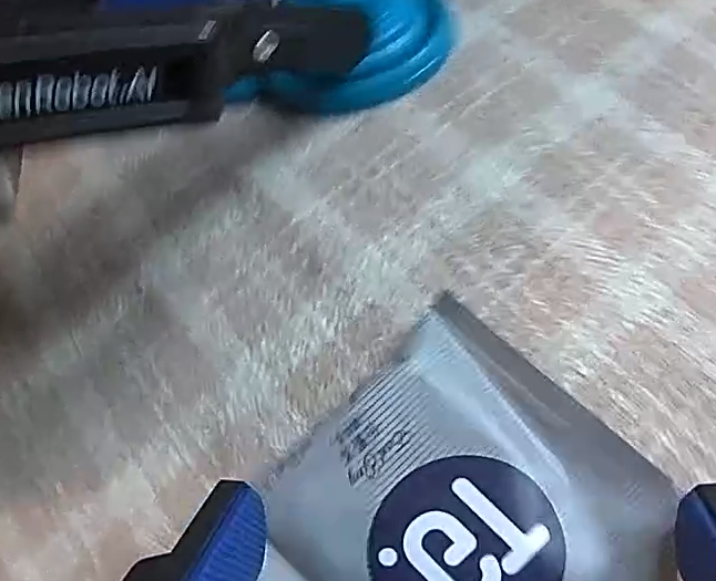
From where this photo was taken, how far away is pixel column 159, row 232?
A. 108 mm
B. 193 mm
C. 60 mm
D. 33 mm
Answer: B
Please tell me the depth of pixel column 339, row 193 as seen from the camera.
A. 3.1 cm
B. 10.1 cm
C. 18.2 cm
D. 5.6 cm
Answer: C
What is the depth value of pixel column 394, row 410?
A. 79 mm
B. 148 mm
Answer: B
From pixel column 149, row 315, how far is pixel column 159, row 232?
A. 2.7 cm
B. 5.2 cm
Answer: A
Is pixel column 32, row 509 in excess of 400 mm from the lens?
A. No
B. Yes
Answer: A
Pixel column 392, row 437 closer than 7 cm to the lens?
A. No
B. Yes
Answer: A
